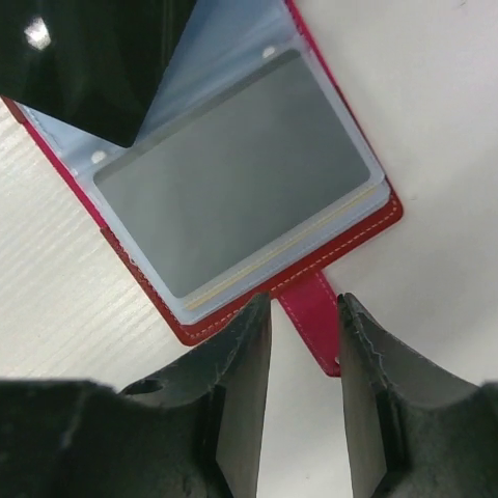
(1) As the camera sees it, on which side, left or right, is the black card at (66, 61) free to be touched without a sideways swipe also catching the grey card at (233, 212)?
A. left
B. right
Solution: A.
(2) Which side of the black card at (66, 61), left or right from the camera's view, can a gripper come in from sideways with no risk of bumping the grey card at (233, 212)?
A. right
B. left
Solution: B.
(3) If fog creeps into the image from the top edge, which of the grey card at (233, 212) or the black card at (66, 61) is swallowed first?
A. the grey card
B. the black card
Solution: B.
(4) If this photo were flipped upside down, would the black card at (66, 61) appear above the grey card at (233, 212)?
A. yes
B. no
Solution: B.
